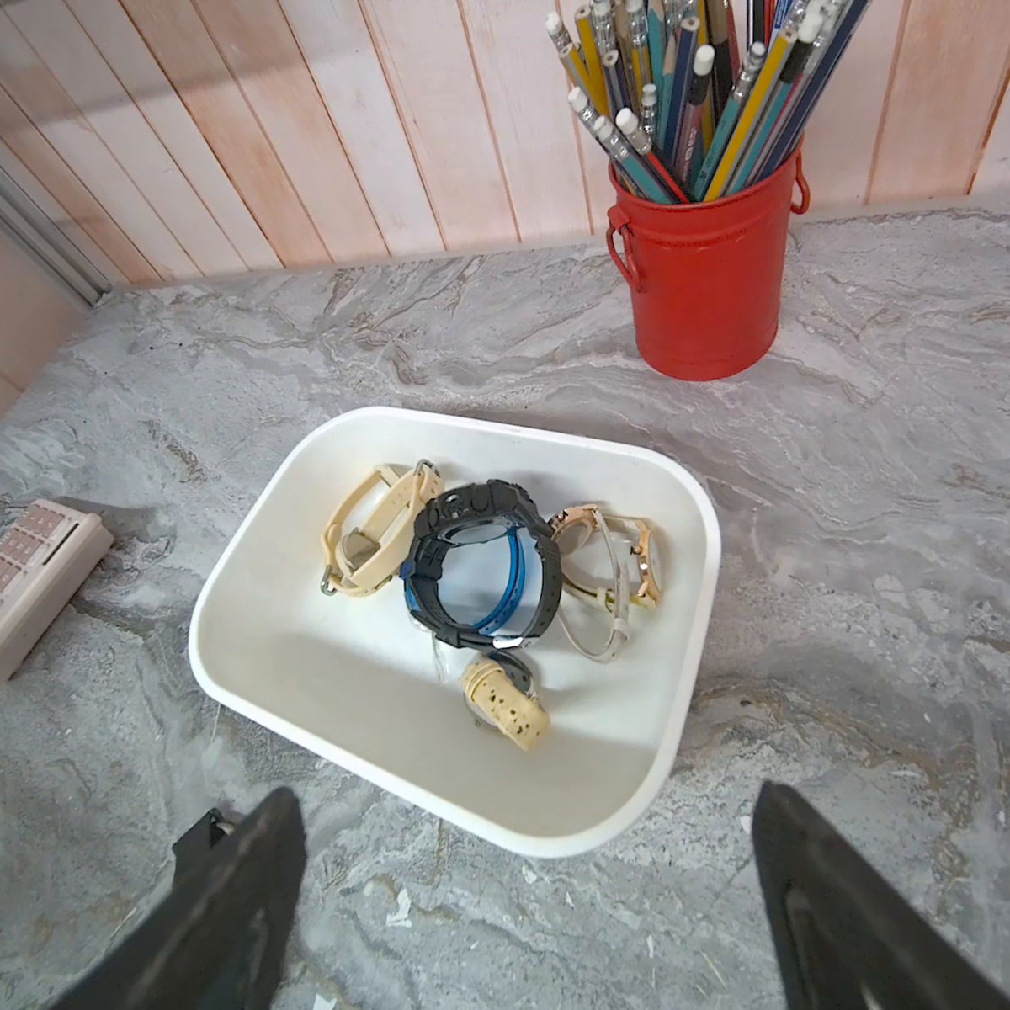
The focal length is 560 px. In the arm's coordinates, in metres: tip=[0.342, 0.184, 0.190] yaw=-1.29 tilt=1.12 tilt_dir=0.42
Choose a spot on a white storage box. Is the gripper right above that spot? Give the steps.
White storage box: at (249, 560)
Where the gripper would land: (658, 894)
Gap right in the picture ≈ -0.200 m
Gap up in the picture ≈ 0.143 m
Picture right, in the arm's axes = (cos(yaw), sin(yaw)) = (cos(-1.29), sin(-1.29)) = (0.277, -0.961)
Picture up, in the arm's axes = (-sin(yaw), cos(yaw)) = (0.961, 0.277)
Move = gap right × picture right + gap up × picture up = -0.200 × (0.277, -0.961) + 0.143 × (0.961, 0.277) = (0.082, 0.232) m
New position = tip + move = (0.342, 0.184) + (0.082, 0.232) = (0.424, 0.416) m
Length of the move = √(0.082² + 0.232²) = 0.246 m
Lined up (within 0.02 m)? 0.246 ≥ 0.02, so no
